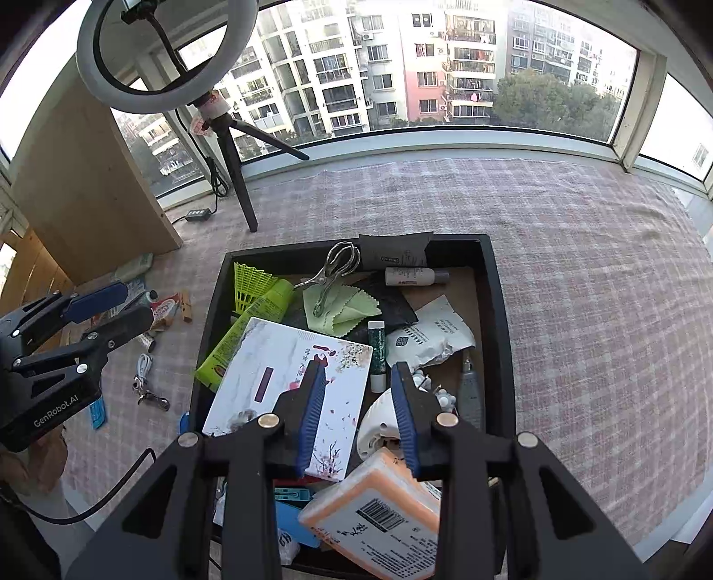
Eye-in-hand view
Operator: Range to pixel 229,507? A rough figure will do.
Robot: 0.04 m
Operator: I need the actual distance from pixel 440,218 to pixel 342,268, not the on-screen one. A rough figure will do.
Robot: 0.15 m
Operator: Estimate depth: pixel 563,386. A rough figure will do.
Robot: 0.22 m
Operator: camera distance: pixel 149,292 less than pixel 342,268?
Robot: no
